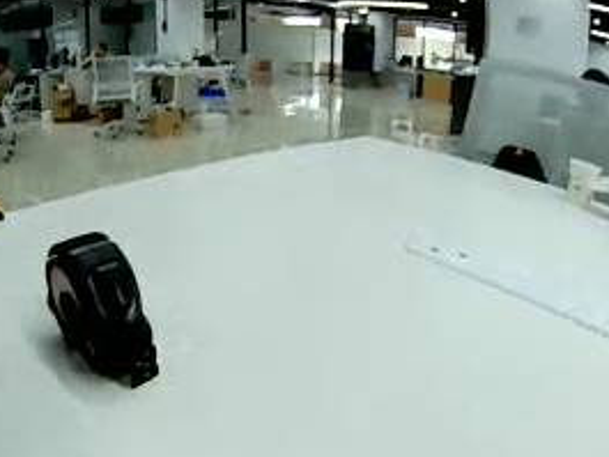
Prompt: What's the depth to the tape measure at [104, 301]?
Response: 29.0 centimeters from the camera.

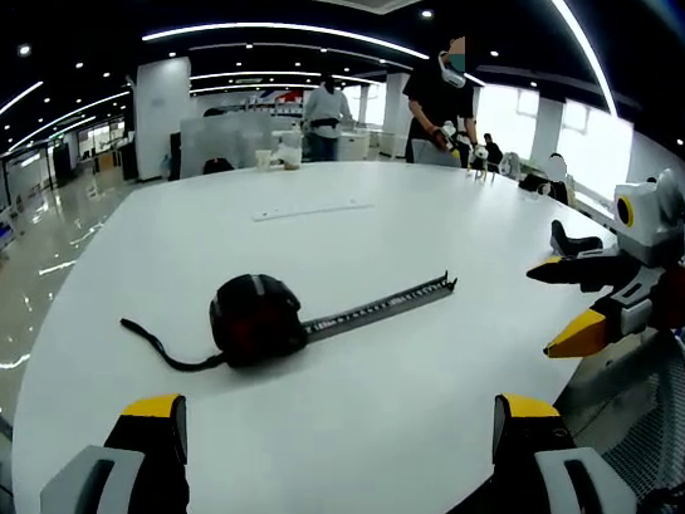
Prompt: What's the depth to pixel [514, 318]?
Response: 32.8 centimeters from the camera.

